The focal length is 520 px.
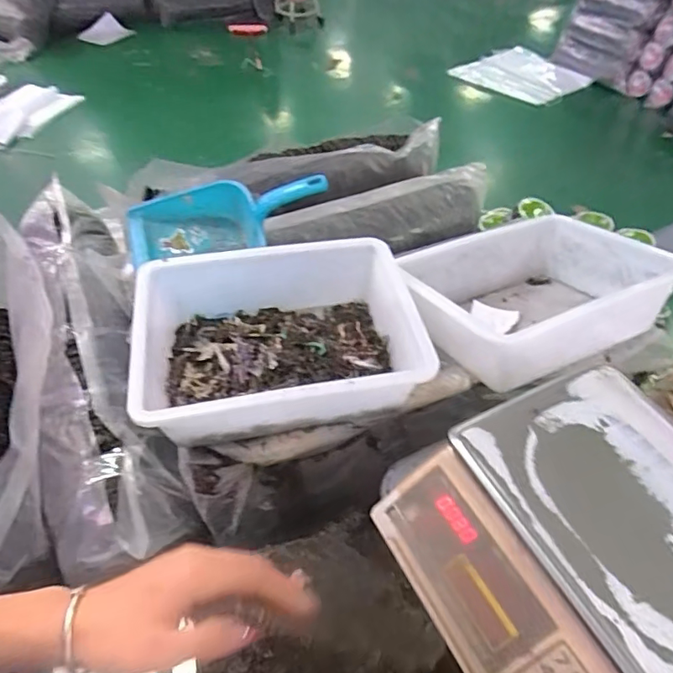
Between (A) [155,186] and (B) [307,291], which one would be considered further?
(A) [155,186]

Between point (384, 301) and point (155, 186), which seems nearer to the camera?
point (384, 301)

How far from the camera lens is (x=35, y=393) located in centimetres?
73.6

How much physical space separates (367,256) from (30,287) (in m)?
0.546

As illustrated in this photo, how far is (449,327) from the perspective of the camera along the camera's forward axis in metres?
0.688

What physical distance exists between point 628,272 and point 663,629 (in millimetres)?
533

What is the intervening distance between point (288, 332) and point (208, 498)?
25.0 centimetres

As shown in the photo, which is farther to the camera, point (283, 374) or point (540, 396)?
point (283, 374)

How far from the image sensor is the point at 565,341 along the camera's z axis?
679mm

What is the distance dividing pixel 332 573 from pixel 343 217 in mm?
664

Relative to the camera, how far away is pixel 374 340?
2.443 ft

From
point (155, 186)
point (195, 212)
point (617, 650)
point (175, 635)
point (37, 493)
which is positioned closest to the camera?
point (175, 635)

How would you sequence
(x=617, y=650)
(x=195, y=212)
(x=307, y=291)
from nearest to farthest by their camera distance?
(x=617, y=650), (x=307, y=291), (x=195, y=212)

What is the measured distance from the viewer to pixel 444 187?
105.1cm

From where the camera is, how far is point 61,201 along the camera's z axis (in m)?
1.013

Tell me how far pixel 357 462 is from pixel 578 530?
11.17 inches

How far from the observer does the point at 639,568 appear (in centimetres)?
45.8

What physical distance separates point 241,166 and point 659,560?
0.905 metres

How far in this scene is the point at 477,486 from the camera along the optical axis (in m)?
0.531

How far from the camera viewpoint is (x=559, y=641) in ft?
1.487

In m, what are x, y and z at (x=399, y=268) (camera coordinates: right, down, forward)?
(0.095, -0.103, 0.782)

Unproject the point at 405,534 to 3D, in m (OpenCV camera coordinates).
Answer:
(0.074, 0.211, 0.556)

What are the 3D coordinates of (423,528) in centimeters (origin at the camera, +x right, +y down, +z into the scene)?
(9.2, 20.2, 54.9)
